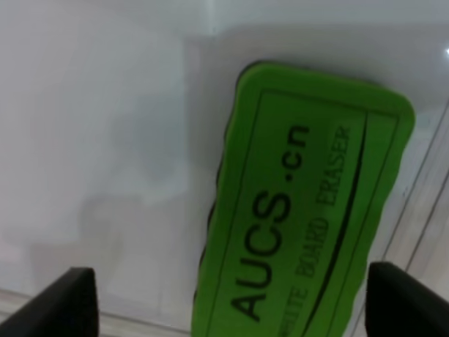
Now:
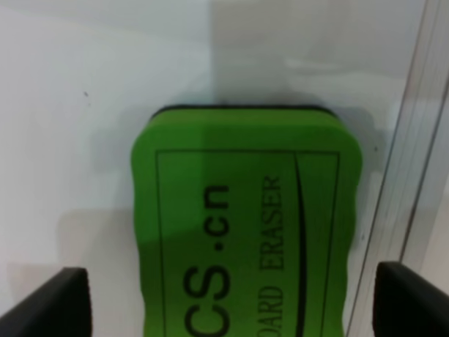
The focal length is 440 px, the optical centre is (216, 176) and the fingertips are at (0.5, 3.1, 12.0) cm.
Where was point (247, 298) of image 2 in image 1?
[299, 225]
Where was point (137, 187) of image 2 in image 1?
[237, 117]
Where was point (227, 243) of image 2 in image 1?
[296, 176]
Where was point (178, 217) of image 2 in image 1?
[263, 147]
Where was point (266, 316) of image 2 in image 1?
[311, 243]
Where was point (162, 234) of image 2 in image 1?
[247, 160]
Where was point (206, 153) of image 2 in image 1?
[300, 99]
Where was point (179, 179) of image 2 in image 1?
[272, 116]
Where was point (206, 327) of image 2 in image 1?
[260, 244]
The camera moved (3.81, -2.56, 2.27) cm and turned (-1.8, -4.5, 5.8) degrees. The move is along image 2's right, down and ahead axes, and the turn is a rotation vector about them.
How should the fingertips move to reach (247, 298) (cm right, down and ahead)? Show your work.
Same point in image 1: (299, 225)
Lens distortion: small
Corrected for the turn = (299, 225) rotated by (1.8, 4.5, -5.8) degrees = (339, 201)
Parallax in y = 201 - 298 = -97 px
Pixels from centre = 201 - 176 = 25 px
Depth = (focal length * move down - pixels from centre * move ahead) / parallax = (440 * (-2.56) - 25 * 2.27) / (-97) = (-1126.4 - 56.75) / (-97) = -1183.15 / (-97) = 12.2 cm
Right of the camera = (x - centre x) * depth / focal length = (247 - 216) * 12.2 / 440 = 0.9 cm
Down from the camera = (y - centre y) * depth / focal length = (298 - 176) * 12.2 / 440 = 3.4 cm
From the fingertips = (right, down, depth) - fingertips = (0.9, 3.4, 12.2) - (0.5, 3.1, 12.0) = (0.4, 0.3, 0.2) cm
If I closed now, would that point be between the fingertips? yes
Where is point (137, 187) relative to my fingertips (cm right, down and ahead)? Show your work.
Same point in image 1: (237, 117)
Lens distortion: small
Corrected for the turn = (237, 117) rotated by (1.8, 4.5, -5.8) degrees = (265, 99)
Parallax in x = 265 - 137 = 128 px
Pixels from centre = 265 - 216 = 49 px
Depth = (focal length * move right - pixels from centre * move ahead) / parallax = (440 * 3.81 - 49 * 2.27) / 128 = (1676.4 - 111.23) / 128 = 1565.17 / 128 = 12.2 cm
Right of the camera = (x - centre x) * depth / focal length = (137 - 216) * 12.2 / 440 = -2.2 cm
Down from the camera = (y - centre y) * depth / focal length = (187 - 176) * 12.2 / 440 = 0.3 cm
From the fingertips = (right, down, depth) - fingertips = (-2.2, 0.3, 12.2) - (0.5, 3.1, 12.0) = (-2.7, -2.8, 0.2) cm
If I closed now, would that point be between the fingertips? no
